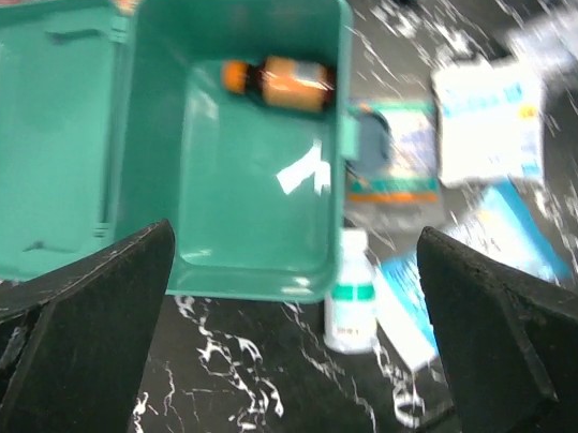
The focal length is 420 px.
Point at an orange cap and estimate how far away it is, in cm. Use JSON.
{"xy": [235, 69], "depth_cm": 37.9}
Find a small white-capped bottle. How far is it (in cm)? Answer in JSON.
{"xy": [350, 303], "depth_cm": 34.4}
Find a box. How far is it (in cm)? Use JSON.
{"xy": [61, 78], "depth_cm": 34.1}
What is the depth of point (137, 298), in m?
0.12
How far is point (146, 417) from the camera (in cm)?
38.7
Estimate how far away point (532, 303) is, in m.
0.08
